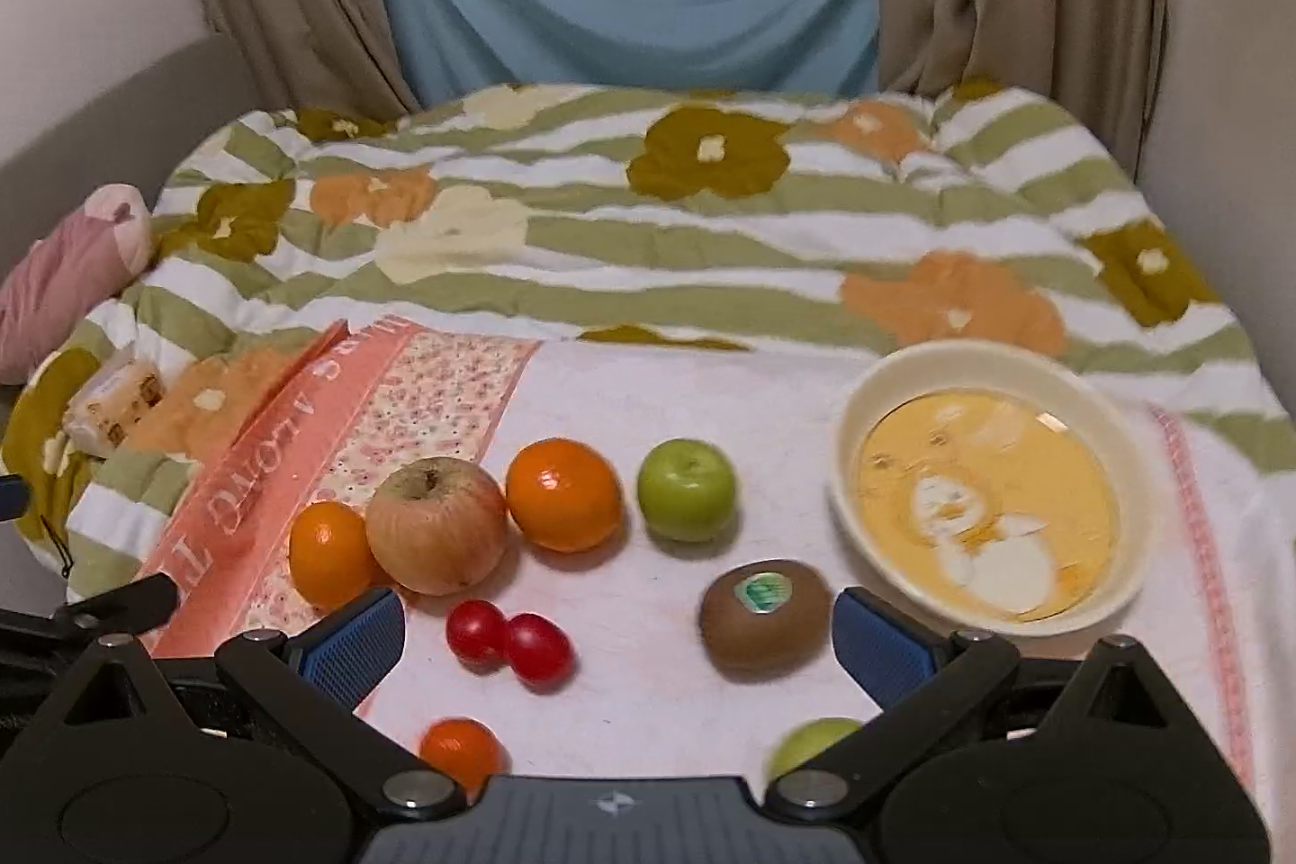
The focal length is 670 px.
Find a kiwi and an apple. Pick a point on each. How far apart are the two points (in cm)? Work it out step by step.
Kiwi: pixel (765, 614), depth ~ 27.8 cm
Apple: pixel (685, 476), depth ~ 32.6 cm
Gap across the image ~ 6.5 cm
Depth gap = 32.6 - 27.8 = 4.8 cm
Distance = sqrt(gap across the image**2 + depth gap**2) = sqrt(6.5**2 + 4.8**2) = 8.1 cm
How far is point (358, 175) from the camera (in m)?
1.082
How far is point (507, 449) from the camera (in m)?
0.416
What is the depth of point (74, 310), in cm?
79.9
